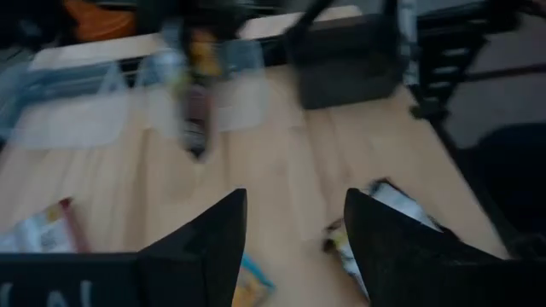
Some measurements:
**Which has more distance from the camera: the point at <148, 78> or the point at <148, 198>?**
the point at <148, 78>

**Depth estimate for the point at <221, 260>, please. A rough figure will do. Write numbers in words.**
seventy-one millimetres

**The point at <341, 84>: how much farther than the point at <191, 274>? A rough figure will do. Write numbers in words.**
three hundred eighty-five millimetres

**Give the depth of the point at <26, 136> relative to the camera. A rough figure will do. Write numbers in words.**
four hundred eighty-four millimetres

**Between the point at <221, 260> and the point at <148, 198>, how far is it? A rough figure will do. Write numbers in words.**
three hundred seventy-one millimetres

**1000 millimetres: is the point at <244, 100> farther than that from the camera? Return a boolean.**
false

